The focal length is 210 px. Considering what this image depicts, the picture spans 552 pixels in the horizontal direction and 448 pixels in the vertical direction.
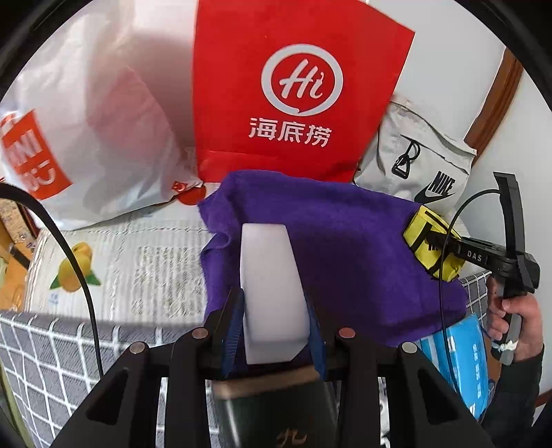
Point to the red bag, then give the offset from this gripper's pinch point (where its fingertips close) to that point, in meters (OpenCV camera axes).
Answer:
(293, 86), offset (0.022, -0.190, 0.043)

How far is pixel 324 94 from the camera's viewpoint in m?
0.181

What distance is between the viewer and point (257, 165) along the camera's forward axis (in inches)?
10.18

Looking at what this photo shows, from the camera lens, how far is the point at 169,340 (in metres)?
0.148

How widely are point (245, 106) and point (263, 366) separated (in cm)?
23.5

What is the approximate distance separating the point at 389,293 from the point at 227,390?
0.693 ft

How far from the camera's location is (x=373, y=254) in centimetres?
25.5

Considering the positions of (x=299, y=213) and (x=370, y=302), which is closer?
(x=370, y=302)

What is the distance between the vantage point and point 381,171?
0.284 metres

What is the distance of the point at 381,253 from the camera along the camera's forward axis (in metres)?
0.258

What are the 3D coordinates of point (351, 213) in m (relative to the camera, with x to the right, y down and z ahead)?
(0.112, -0.036, 0.285)

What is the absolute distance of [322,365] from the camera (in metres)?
0.068

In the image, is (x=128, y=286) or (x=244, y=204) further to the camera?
(x=244, y=204)

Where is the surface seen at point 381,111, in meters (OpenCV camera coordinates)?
(0.133, -0.156, 0.199)

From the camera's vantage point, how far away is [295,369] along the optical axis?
117mm

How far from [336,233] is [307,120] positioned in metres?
0.142

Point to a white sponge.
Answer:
(272, 293)

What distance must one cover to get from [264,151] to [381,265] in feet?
0.675

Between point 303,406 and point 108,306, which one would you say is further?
point 108,306
